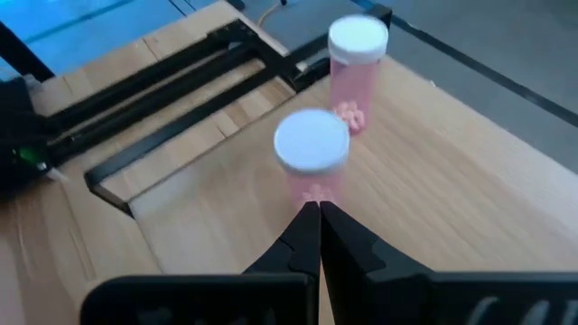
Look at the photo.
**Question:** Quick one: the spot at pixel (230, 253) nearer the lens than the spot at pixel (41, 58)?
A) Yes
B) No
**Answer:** A

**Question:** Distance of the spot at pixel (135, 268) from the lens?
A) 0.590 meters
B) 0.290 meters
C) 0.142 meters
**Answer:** B

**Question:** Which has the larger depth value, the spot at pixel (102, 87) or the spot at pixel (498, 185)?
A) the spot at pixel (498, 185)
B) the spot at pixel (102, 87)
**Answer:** B

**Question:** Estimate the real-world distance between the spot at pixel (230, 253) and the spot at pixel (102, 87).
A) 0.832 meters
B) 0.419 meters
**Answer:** B

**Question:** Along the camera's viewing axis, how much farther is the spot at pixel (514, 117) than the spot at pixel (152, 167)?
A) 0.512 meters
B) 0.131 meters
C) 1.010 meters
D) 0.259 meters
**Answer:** C

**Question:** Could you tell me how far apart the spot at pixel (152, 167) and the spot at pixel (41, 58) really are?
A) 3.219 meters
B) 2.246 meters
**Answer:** B

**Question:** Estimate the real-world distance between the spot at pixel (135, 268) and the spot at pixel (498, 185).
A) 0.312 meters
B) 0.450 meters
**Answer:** A

